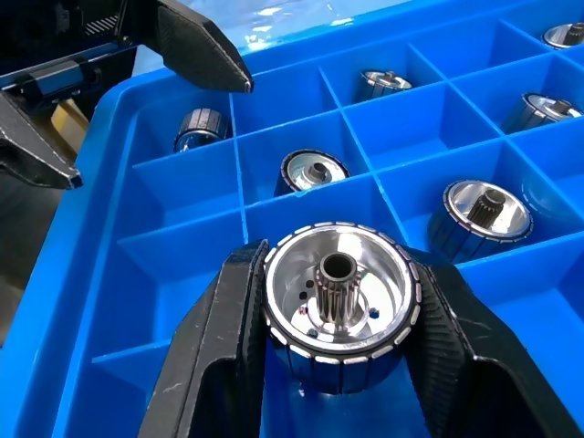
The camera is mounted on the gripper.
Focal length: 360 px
Q: Could you tell me the width of the metal roller at pixel column 343, row 289?
A: 34 mm.
Q: Checking: how far is the metal roller at pixel column 343, row 289 from my camera right now?
A: 76 mm.
